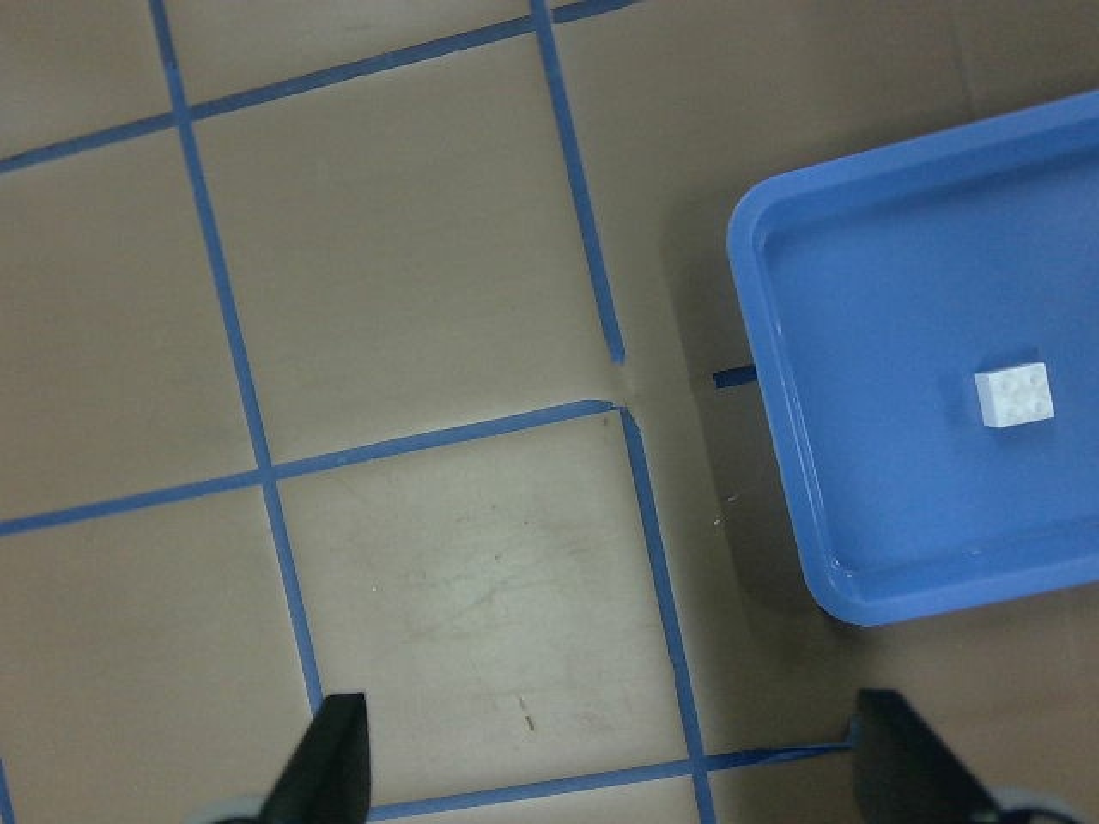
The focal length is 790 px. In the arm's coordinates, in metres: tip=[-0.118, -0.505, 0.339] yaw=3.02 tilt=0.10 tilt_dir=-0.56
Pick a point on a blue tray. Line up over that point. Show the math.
Blue tray: pixel (910, 266)
Where the gripper would land: (622, 470)
Gap right in the picture ~ 0.173 m
Gap up in the picture ~ 0.125 m
Picture right, in the arm's axes = (cos(yaw), sin(yaw)) = (cos(3.02), sin(3.02)) = (-0.993, 0.121)
Picture up, in the arm's axes = (-sin(yaw), cos(yaw)) = (-0.121, -0.993)
Move = gap right * picture right + gap up * picture up = 0.173 * (-0.993, 0.121) + 0.125 * (-0.121, -0.993) = (-0.187, -0.103) m
Goal = tip + move = (-0.118, -0.505) + (-0.187, -0.103) = (-0.305, -0.608) m
Distance to move = sqrt((-0.187)**2 + (-0.103)**2) = 0.213 m
Lined up to begin with (within 0.02 m)? 0.213 >= 0.02, so no
